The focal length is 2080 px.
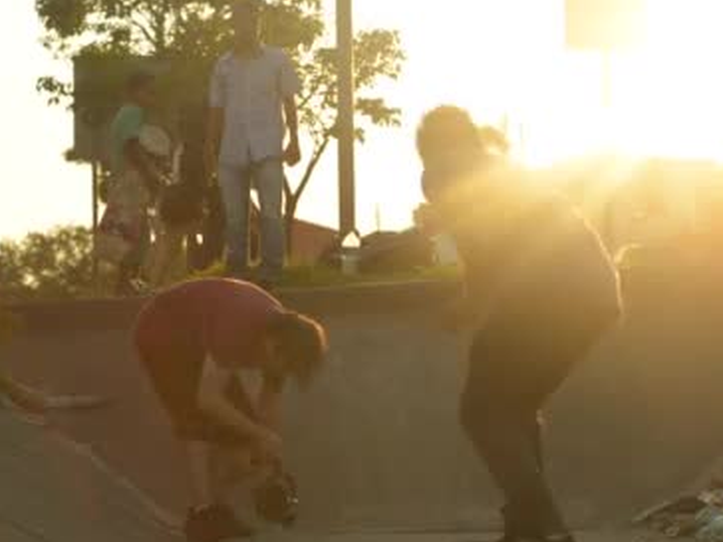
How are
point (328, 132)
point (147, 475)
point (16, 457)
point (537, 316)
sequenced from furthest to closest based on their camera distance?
point (328, 132) > point (147, 475) > point (16, 457) > point (537, 316)

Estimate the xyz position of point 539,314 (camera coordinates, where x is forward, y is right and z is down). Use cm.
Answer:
(745, 64, 16)

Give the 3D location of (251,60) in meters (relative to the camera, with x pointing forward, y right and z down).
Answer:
(13.21, -0.70, -1.34)

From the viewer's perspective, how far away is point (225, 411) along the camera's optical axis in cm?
882

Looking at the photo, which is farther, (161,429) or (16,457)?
(161,429)

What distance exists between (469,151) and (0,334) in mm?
6296

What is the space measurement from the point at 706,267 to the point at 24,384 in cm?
422

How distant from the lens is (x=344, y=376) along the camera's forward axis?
1215 cm

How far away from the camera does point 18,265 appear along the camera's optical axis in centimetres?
7254

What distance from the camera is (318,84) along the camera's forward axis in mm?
47026

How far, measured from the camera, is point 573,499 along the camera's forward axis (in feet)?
35.9

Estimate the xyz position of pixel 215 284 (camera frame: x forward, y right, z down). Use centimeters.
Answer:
(882, -62, 6)

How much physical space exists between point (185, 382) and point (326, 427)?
8.81 feet

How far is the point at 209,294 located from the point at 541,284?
1877mm

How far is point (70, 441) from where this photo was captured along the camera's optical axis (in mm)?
11541

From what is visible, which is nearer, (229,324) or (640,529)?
(229,324)

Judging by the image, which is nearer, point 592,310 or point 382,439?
point 592,310

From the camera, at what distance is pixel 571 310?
24.5 feet

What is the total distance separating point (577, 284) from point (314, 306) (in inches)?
221

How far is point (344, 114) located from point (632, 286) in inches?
233

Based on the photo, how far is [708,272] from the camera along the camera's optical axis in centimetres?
1244

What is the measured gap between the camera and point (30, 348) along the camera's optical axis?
13.2 meters

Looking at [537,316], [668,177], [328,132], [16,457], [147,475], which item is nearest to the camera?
[537,316]
